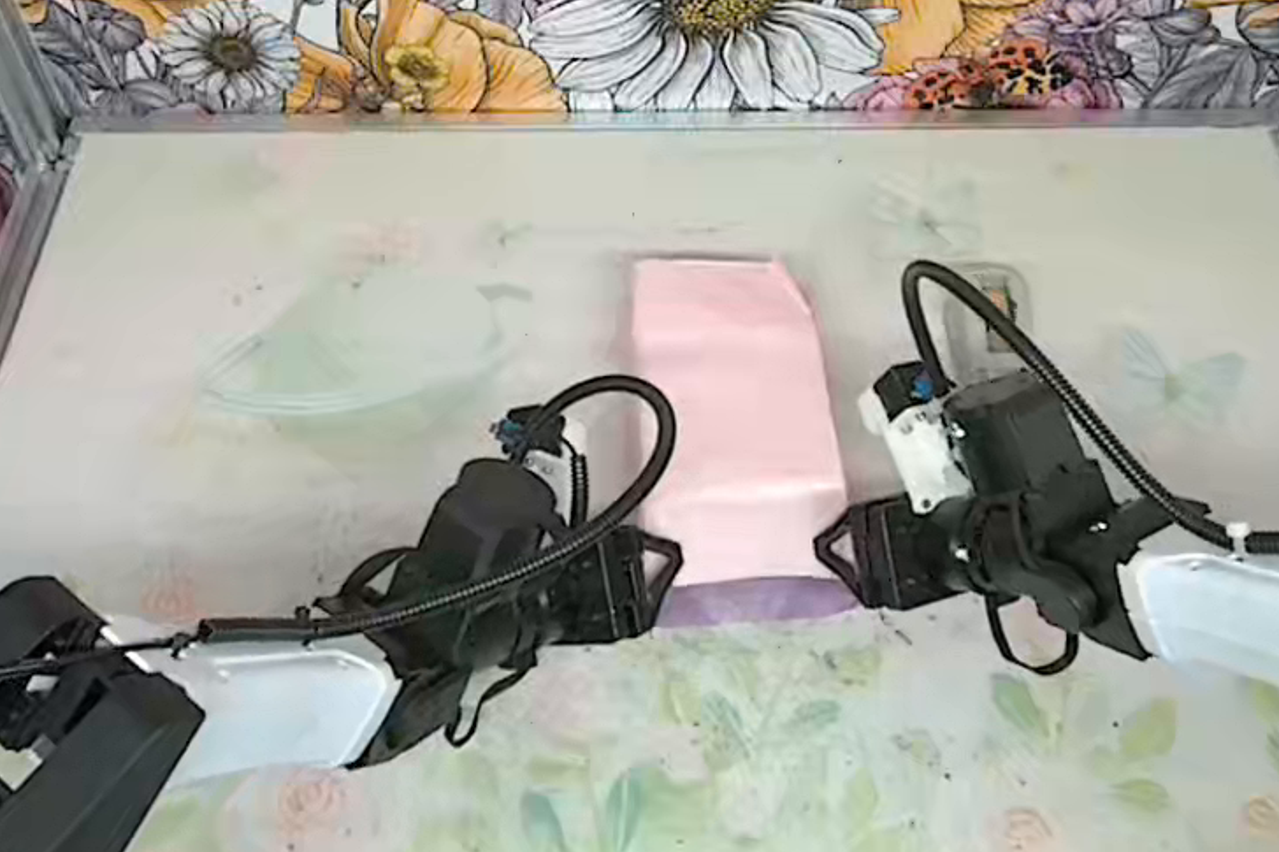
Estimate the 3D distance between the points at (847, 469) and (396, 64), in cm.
58.9
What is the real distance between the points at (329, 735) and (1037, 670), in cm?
40.2
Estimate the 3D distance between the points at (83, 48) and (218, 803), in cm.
70.2
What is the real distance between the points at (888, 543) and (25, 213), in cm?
86.8
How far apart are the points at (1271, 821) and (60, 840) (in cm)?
73.6
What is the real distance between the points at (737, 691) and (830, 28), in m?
0.60
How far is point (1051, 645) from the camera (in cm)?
92.1
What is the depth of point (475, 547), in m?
0.70
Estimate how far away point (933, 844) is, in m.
0.84
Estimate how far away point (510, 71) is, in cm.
125.2
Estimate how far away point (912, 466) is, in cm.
84.1
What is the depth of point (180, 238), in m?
1.17
